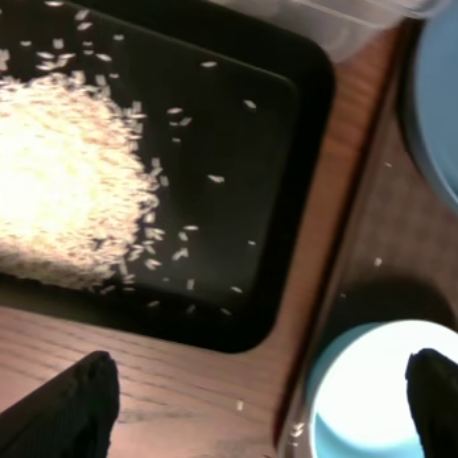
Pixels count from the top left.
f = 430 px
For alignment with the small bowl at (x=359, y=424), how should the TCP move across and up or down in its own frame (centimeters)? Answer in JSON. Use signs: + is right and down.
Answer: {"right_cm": 6.9, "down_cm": 18.1}
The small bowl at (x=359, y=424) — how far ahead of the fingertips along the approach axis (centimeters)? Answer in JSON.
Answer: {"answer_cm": 13.1}
